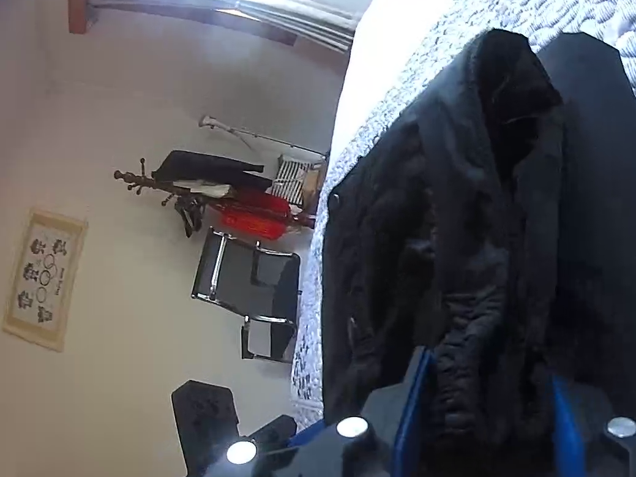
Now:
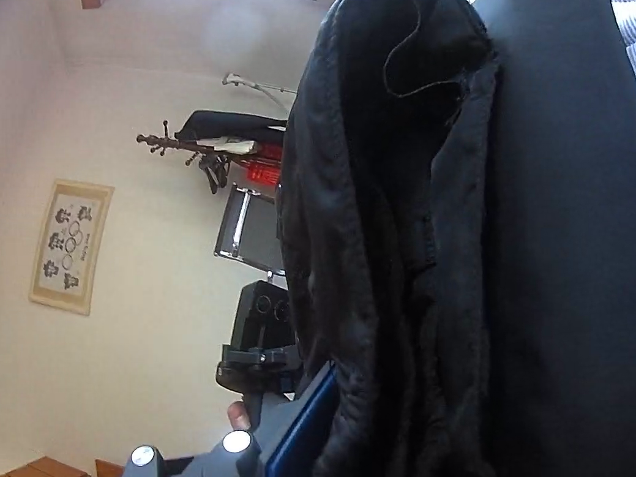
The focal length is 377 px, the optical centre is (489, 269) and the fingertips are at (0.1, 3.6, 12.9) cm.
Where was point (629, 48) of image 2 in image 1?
out of view
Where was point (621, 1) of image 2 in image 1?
[629, 56]
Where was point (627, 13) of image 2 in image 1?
[635, 65]
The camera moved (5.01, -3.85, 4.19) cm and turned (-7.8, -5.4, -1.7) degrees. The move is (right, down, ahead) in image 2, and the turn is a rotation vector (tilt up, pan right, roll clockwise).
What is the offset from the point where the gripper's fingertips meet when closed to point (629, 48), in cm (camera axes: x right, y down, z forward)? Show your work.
Match in image 1: out of view, so can't triangulate
Depth by eye ~ 11.5 cm
Right of the camera ~ 5.2 cm
Down from the camera ~ -8.2 cm
From the fingertips = (right, down, depth) - fingertips = (5.2, -8.2, 11.5) - (0.1, 3.6, 12.9) = (5.1, -11.8, -1.4) cm
Between the fingers? no
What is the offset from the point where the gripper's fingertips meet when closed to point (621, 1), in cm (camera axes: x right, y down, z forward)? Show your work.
Match in image 1: (629, 56)
Lens distortion: too large to triangulate
Depth by eye ~ 11.7 cm
Right of the camera ~ 5.3 cm
Down from the camera ~ -10.8 cm
From the fingertips = (right, down, depth) - fingertips = (5.3, -10.8, 11.7) - (0.1, 3.6, 12.9) = (5.2, -14.4, -1.2) cm
Between the fingers? no
